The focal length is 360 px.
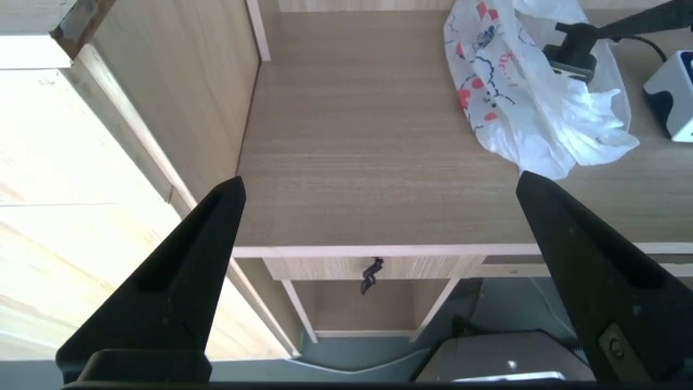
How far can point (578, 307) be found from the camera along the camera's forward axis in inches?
3.76

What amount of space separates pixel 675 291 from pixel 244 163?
42.7 centimetres

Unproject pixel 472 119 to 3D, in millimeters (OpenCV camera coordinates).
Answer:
(163, -108, 463)

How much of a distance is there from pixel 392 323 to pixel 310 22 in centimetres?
70.5

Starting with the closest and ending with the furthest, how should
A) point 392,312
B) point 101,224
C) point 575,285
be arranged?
point 575,285
point 101,224
point 392,312

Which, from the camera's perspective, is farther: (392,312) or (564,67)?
(392,312)

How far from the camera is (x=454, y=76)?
0.511 meters

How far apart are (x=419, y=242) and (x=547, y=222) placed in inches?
11.14

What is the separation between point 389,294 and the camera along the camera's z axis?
934 millimetres

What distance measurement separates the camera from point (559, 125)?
36.7 cm

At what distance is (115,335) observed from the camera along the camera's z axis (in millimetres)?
71

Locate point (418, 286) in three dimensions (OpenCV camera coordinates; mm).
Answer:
(170, 199, 851)

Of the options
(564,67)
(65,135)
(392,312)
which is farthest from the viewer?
(392,312)

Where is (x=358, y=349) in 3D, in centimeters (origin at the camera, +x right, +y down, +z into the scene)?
(3.2, 40.3, 98.4)

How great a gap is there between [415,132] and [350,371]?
2.381 ft

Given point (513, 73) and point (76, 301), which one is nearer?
point (513, 73)

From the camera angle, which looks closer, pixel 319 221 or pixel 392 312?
pixel 319 221

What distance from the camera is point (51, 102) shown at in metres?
0.192

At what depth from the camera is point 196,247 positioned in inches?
3.67

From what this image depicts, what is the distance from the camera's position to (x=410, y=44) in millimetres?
587

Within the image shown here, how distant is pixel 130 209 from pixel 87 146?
0.077 metres

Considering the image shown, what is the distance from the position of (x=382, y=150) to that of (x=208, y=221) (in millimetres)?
378

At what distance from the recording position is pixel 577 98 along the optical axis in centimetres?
33.4
